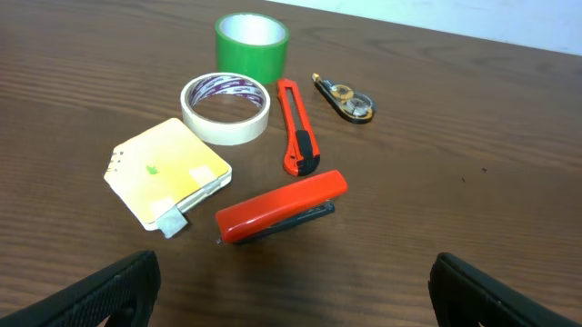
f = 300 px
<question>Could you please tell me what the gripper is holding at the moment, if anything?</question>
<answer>The gripper isn't holding anything.</answer>
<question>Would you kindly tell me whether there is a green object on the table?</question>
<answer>Yes, there is.</answer>
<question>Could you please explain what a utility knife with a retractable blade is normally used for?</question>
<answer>It is normally used for cutting things such as cardboard, paper or tape.</answer>
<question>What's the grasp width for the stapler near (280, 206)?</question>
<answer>about 0.032 meters</answer>
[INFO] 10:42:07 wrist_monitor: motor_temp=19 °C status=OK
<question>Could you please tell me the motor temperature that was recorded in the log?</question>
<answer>19 °C</answer>
